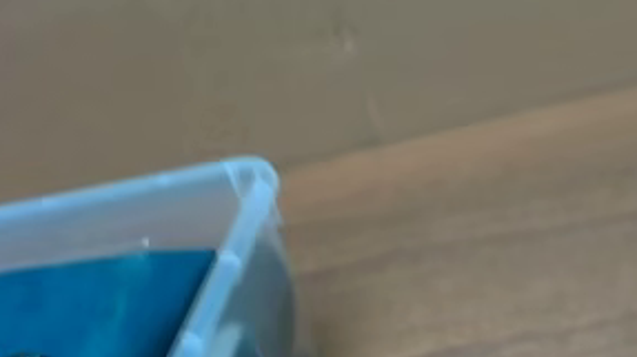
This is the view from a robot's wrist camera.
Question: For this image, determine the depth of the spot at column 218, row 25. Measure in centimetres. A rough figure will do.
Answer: 63 centimetres

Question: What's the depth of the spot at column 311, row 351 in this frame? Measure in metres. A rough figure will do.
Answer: 0.46 metres

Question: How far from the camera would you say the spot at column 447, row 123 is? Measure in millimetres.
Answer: 642 millimetres

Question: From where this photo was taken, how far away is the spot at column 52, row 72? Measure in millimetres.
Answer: 673 millimetres

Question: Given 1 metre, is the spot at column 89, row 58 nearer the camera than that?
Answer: yes

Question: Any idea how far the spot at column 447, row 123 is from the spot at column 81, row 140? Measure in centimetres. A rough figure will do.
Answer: 35 centimetres

